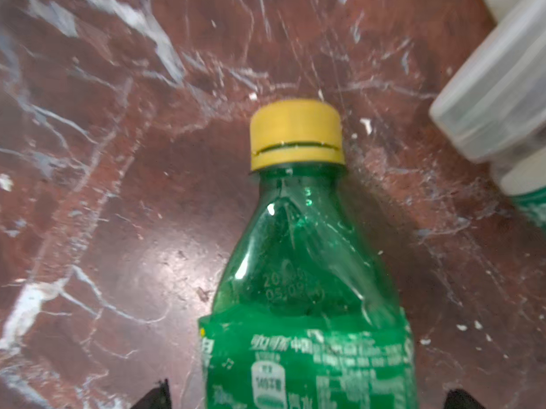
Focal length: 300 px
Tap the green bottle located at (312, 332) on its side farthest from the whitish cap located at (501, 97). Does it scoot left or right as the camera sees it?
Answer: Right
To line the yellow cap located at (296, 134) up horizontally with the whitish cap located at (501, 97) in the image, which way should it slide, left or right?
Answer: Right
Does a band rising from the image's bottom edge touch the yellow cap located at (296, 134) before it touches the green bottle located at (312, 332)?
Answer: No
